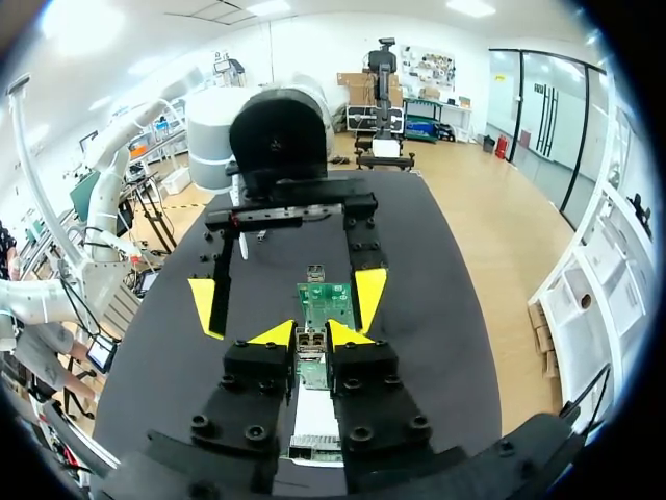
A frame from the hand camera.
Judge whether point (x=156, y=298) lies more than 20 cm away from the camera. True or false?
True

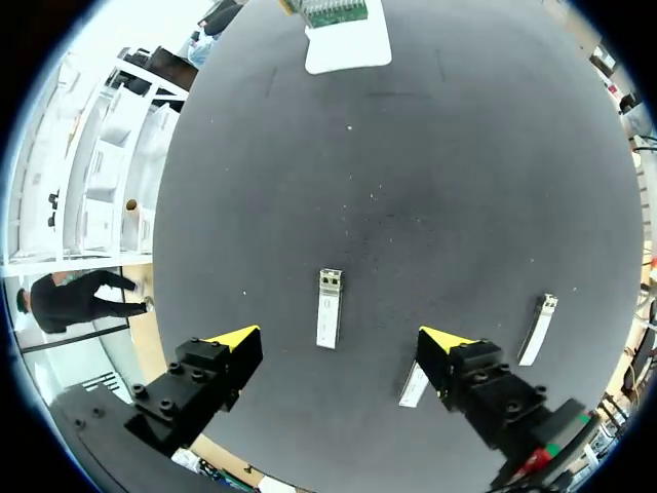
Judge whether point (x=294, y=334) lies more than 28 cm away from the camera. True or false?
False

